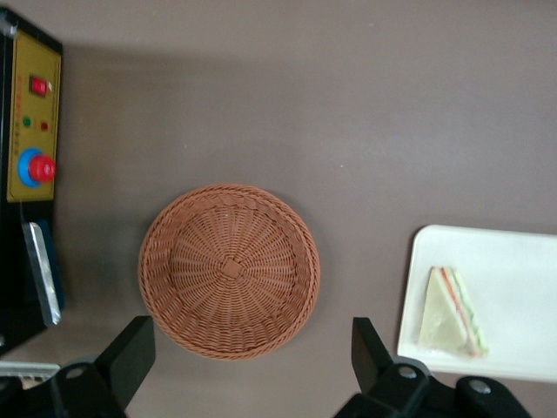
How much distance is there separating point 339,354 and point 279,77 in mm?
499

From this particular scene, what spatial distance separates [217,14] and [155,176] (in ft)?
0.936

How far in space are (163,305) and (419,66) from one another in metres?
0.583

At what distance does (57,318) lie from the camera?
0.500 meters

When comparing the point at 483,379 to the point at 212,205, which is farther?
the point at 212,205

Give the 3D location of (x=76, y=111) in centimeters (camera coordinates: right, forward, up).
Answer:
(-34.4, 56.4, 17.2)

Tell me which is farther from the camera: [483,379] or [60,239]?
[60,239]

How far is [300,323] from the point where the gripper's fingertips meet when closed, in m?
0.409

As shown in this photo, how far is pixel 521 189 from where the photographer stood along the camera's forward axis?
580 mm

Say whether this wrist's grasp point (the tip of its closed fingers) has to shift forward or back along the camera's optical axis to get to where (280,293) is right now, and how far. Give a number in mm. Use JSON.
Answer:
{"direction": "forward", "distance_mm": 423}

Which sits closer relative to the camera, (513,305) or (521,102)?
(521,102)

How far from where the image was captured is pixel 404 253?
59.3 centimetres

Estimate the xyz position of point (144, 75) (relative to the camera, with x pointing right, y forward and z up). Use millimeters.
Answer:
(-227, 558, 230)

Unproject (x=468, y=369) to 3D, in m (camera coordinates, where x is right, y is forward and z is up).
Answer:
(0.346, 0.617, -0.287)

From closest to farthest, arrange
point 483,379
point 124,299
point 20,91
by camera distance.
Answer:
point 483,379, point 20,91, point 124,299

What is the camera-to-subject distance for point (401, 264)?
0.596 metres

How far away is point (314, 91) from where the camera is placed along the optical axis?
0.561 m

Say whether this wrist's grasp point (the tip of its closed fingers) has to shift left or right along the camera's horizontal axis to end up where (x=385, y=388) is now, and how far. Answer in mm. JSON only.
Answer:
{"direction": "right", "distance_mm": 42}

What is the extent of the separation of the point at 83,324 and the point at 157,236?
0.240m

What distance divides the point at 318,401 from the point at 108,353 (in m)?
0.609

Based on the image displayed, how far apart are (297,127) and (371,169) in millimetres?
144

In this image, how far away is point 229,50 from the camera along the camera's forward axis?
0.553 meters

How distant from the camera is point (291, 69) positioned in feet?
1.827

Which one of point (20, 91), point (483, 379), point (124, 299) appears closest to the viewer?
point (483, 379)

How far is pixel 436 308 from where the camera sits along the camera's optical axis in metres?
0.601

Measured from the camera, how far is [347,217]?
586 mm

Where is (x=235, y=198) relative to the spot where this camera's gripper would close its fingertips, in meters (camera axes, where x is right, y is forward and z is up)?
(-0.061, 0.379, 0.077)
